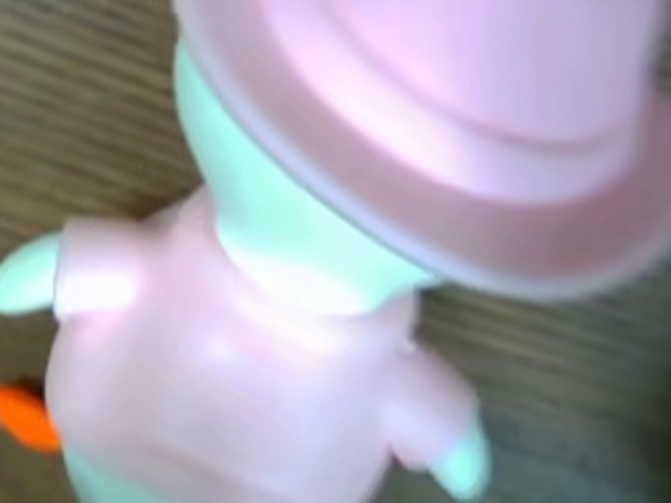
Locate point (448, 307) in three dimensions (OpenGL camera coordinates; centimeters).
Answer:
(1.8, -1.0, -15.5)

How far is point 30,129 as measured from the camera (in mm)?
137

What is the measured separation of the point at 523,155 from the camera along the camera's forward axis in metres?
0.099

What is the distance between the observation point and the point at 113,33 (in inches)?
5.23

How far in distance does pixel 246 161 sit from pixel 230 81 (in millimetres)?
10

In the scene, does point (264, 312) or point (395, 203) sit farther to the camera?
point (264, 312)

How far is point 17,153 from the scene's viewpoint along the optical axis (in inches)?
5.42

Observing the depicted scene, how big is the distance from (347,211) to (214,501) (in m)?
0.049

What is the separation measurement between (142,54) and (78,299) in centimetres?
4.1

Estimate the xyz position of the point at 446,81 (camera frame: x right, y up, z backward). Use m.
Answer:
(0.011, 0.017, -0.096)

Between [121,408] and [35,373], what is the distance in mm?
45

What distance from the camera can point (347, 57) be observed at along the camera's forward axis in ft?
0.310

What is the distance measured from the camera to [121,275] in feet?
0.389

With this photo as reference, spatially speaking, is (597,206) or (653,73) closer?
(597,206)

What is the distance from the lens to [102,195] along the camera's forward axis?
14.2cm

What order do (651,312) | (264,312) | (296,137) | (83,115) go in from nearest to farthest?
1. (296,137)
2. (264,312)
3. (83,115)
4. (651,312)

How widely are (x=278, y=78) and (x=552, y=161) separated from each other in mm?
31

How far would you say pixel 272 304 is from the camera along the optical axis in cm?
11.5

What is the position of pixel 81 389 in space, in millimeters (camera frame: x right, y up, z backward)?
(-36, -20, -118)

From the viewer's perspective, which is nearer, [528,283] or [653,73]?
[528,283]

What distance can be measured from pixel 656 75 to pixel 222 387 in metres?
0.080

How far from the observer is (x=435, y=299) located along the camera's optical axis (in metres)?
0.154

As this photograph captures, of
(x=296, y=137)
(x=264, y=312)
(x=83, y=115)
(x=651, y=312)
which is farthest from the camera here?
(x=651, y=312)
